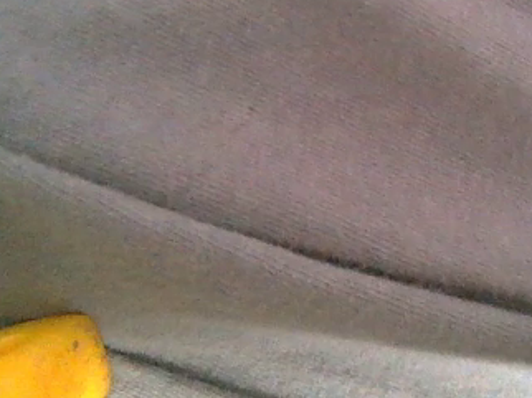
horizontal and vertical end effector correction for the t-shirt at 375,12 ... right 0.003 meters, up 0.043 meters
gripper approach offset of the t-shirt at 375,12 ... 0.026 meters
